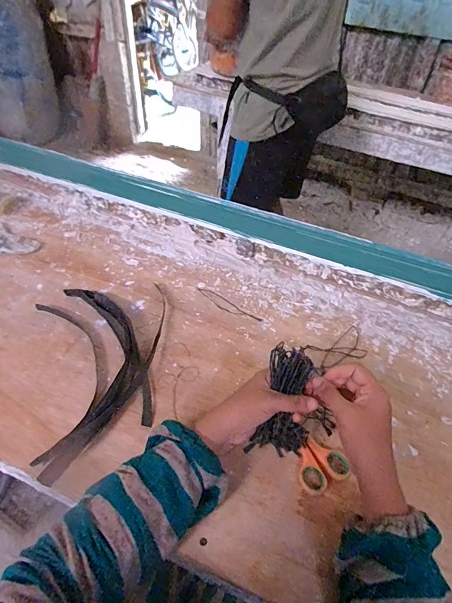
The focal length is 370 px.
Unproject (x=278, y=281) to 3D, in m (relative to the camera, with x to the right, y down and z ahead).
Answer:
(0.097, -0.036, 0.676)

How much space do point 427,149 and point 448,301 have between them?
35.60 inches

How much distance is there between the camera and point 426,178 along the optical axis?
2.22 metres

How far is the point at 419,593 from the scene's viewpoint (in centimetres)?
31.1

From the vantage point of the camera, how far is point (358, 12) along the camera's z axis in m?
1.84

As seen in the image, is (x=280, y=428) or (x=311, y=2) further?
(x=311, y=2)

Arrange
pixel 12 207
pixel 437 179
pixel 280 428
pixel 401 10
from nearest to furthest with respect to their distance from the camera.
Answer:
pixel 280 428 < pixel 12 207 < pixel 401 10 < pixel 437 179

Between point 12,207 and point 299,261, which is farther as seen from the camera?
point 12,207

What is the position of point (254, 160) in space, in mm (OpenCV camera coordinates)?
(87, -430, 1132)

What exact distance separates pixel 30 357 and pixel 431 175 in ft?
7.88

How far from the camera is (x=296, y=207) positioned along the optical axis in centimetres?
235.3

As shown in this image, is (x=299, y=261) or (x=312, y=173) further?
(x=312, y=173)

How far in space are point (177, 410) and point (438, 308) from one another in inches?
18.38

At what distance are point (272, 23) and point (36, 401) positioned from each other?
0.98 meters

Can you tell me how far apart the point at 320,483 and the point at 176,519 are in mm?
170

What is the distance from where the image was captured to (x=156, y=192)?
815 millimetres

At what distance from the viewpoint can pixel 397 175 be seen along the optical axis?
88.70 inches

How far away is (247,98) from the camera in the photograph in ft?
3.41

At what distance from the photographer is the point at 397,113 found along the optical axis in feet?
4.17

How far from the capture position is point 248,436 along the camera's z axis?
0.42 meters

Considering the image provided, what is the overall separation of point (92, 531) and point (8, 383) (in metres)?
0.26

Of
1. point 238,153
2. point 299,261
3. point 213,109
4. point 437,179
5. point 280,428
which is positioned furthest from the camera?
point 437,179

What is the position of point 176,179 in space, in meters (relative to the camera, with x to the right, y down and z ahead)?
(-0.347, -0.859, 2.618)
